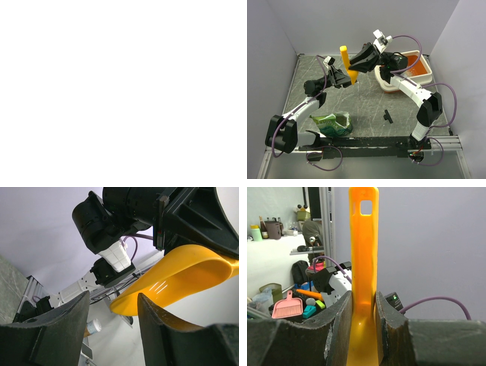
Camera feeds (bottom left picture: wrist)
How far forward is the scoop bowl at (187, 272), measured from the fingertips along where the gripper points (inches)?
1.2 in
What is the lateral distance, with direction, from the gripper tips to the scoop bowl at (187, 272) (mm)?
83 mm right
